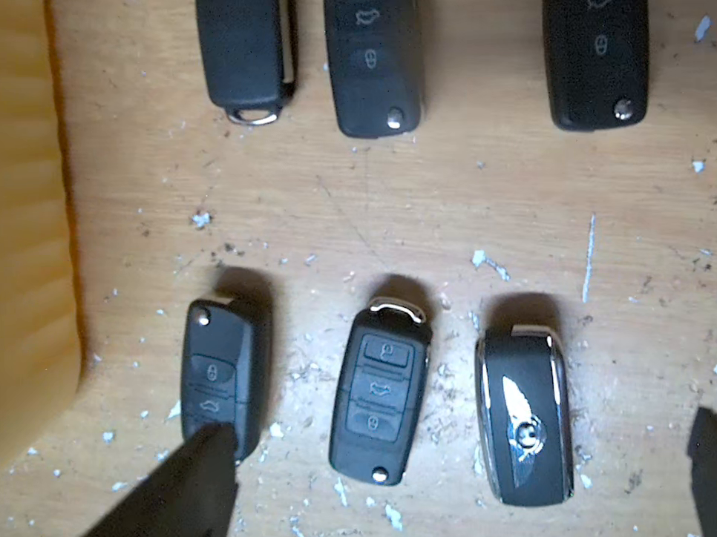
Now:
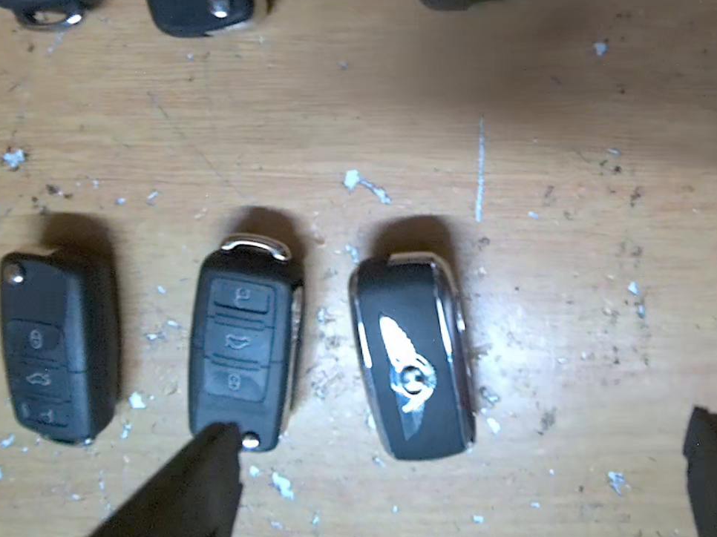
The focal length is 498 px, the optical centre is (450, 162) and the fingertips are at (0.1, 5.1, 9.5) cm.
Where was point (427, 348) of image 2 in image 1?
[541, 409]
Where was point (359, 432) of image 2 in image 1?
[465, 476]
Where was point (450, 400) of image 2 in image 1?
[556, 455]
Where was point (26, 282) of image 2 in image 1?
[210, 324]
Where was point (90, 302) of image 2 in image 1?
[257, 344]
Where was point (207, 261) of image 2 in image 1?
[357, 319]
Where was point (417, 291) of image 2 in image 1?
[535, 359]
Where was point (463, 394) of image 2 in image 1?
[567, 452]
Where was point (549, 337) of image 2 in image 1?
[640, 406]
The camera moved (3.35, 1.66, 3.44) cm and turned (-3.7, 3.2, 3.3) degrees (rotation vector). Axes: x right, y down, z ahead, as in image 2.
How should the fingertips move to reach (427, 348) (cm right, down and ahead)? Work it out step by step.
In image 1: (541, 409)
Lens distortion: small
Without the rotation = (541, 409) rotated by (3.7, -3.2, -3.3) degrees = (523, 364)
Shift in x = 523 − 427 = 96 px
Pixels from centre = 523 − 450 = 73 px
Depth = (focal length × move right − pixels from centre × move ahead) / shift = (498 × 3.35 − 73 × 3.44) / 96 = (1668.3 − 251.12) / 96 = 1417.18 / 96 = 14.8 cm
Right of the camera ≈ -0.7 cm
Down from the camera ≈ 5.2 cm
Offset = (right, down, depth) − fingertips = (-0.7, 5.2, 14.8) − (0.1, 5.1, 9.5) = (-0.8, 0.1, 5.3) cm
Is that point where the fingertips would close? no
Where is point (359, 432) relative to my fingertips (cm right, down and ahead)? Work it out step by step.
In image 1: (465, 476)
Lens distortion: small
Without the rotation = (465, 476) rotated by (3.7, -3.2, -3.3) degrees = (454, 432)
Shift in x = 454 − 359 = 95 px
Pixels from centre = 454 − 450 = 4 px
Depth = (focal length × move right − pixels from centre × move ahead) / shift = (498 × 3.35 − 4 × 3.44) / 95 = (1668.3 − 13.76) / 95 = 1654.54 / 95 = 17.4 cm
Right of the camera ≈ -3.2 cm
Down from the camera ≈ 8.8 cm
Offset = (right, down, depth) − fingertips = (-3.2, 8.8, 17.4) − (0.1, 5.1, 9.5) = (-3.3, 3.7, 7.9) cm
Is that point where the fingertips would close? no
